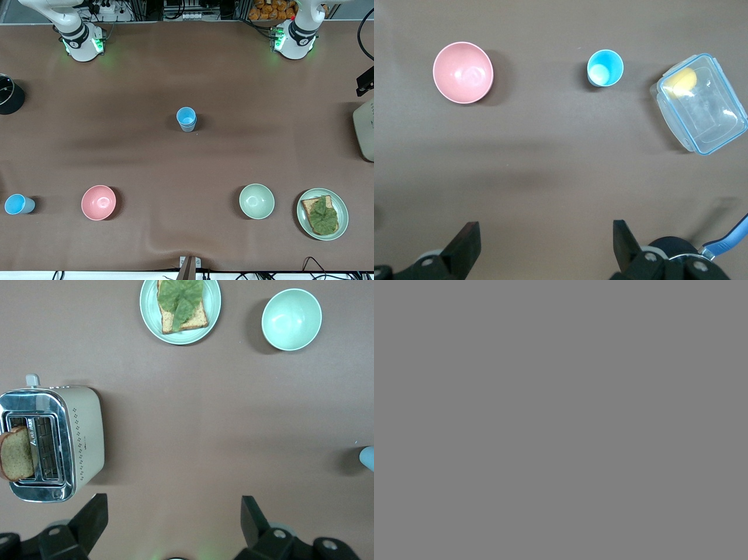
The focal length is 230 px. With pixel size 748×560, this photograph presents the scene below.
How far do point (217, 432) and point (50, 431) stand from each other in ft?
1.349

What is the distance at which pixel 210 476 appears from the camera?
65.4 cm

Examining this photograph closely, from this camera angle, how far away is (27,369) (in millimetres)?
622

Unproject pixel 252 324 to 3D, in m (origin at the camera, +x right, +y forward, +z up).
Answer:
(0.162, 0.572, 0.248)

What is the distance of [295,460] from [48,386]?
721mm

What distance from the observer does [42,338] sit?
1.983 ft

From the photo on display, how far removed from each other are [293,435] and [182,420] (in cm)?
30.8

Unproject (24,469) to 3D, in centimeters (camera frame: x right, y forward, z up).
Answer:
(-35.0, 47.8, -10.0)

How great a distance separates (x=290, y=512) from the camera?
66.2cm

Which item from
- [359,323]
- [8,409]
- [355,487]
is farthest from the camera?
[355,487]

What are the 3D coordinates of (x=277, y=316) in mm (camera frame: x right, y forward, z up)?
(217, 552, 259)

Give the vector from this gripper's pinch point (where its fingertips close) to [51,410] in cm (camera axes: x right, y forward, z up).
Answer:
(-27.1, 29.7, 8.7)

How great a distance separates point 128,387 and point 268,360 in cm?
37.8

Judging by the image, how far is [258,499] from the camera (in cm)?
66.0

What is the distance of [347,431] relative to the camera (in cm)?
61.0

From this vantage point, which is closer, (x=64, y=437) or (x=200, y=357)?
(x=64, y=437)

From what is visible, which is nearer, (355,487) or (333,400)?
(333,400)

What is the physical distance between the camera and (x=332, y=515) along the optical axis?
25.88 inches

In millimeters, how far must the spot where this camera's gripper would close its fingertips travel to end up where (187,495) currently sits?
528

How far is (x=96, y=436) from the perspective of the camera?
0.590 metres

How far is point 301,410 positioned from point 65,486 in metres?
0.612

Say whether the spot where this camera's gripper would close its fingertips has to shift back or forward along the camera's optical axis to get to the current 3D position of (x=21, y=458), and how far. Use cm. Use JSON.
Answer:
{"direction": "forward", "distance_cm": 30.4}

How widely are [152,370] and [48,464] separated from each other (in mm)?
336

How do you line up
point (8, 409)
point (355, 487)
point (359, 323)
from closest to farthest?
1. point (8, 409)
2. point (359, 323)
3. point (355, 487)

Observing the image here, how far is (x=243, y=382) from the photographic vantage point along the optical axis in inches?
23.61

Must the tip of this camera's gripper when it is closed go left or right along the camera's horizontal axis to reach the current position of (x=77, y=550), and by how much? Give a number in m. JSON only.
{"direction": "left", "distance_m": 0.032}

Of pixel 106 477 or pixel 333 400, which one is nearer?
pixel 333 400
